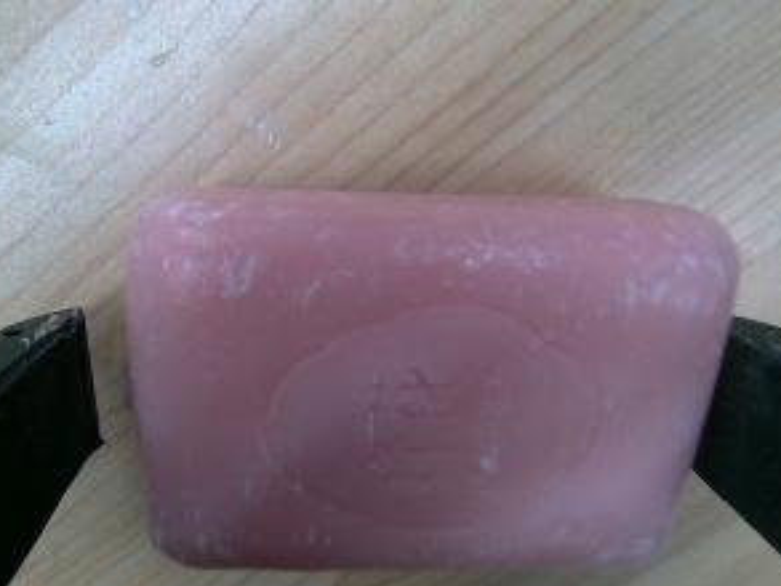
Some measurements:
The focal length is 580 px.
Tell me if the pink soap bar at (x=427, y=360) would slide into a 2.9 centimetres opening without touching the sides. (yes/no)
no
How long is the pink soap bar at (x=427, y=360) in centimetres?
approximately 6.5 centimetres
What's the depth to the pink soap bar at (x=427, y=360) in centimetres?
approximately 6.2 centimetres
